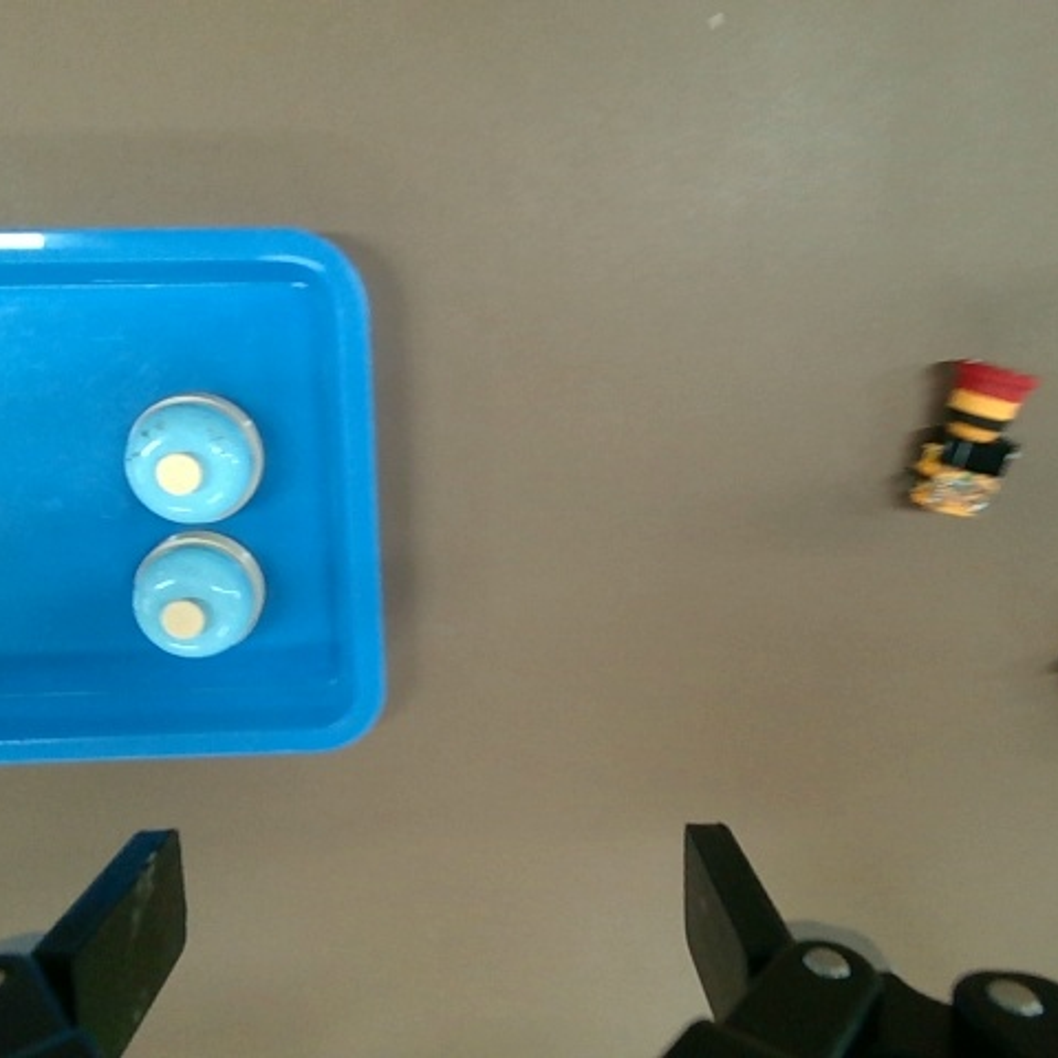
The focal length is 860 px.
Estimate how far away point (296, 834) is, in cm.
50.1
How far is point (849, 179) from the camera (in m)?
0.414
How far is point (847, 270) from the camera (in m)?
0.426
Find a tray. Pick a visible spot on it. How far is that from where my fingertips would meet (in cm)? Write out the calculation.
Where the fingertips would meet: at (434, 843), depth: about 16.4 cm
Tray: at (3, 358), depth: about 41.1 cm
Forward = object depth - fingertip depth = 41.1 - 16.4 = 24.7 cm
Right of the fingertips: about -22.6 cm
Down from the fingertips: about -14.5 cm
Distance = sqrt(forward^2 + right^2 + down^2) = sqrt(24.7^2 + (-22.6)^2 + (-14.5)^2) = 36.5 cm
